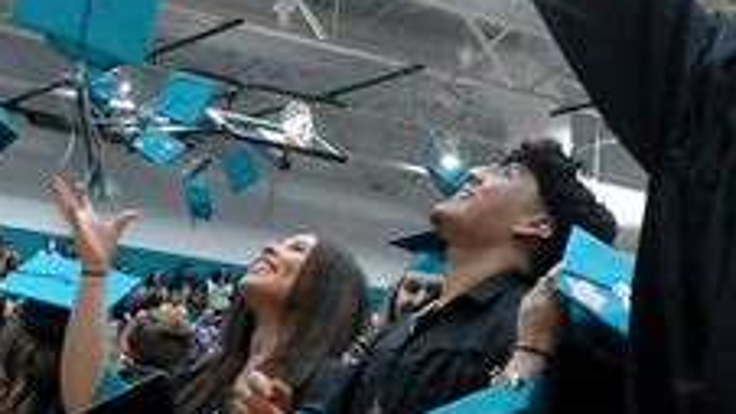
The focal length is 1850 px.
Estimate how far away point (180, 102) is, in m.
10.672
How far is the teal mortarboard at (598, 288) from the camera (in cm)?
239.7
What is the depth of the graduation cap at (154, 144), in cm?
1221.1
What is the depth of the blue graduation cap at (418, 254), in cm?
392.4
